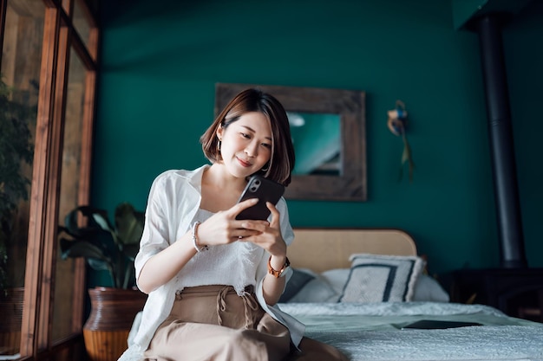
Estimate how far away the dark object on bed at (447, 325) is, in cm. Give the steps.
Endpoints: (406, 325), (483, 325)
Physical size ≈ 31.3 cm
Size in the image = 483 − 406 = 77 px
Focal length ≈ 510 px
Depth = focal length × physical size / size in the image = 510 × 31.3 / 77 = 207.3 cm
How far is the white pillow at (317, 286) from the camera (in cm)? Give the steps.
Endpoints: (289, 301), (336, 301)
Physical size ≈ 29.2 cm
Size in the image = 336 − 289 = 47 px
Depth = focal length × physical size / size in the image = 510 × 29.2 / 47 = 316.9 cm
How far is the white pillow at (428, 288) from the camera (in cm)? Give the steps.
Endpoints: (412, 298), (449, 298)
Physical size ≈ 23.6 cm
Size in the image = 449 − 412 = 37 px
Depth = focal length × physical size / size in the image = 510 × 23.6 / 37 = 325.3 cm
